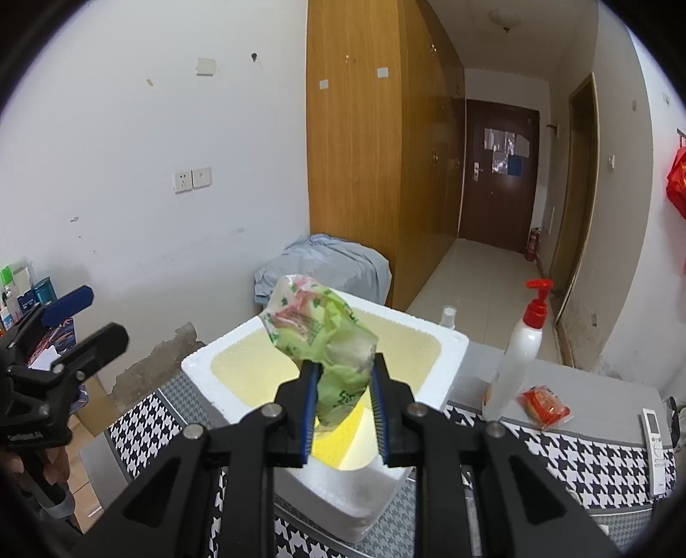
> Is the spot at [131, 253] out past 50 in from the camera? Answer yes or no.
No
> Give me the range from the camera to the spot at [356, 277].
The camera is 1.238 m from the spot at [356, 277].
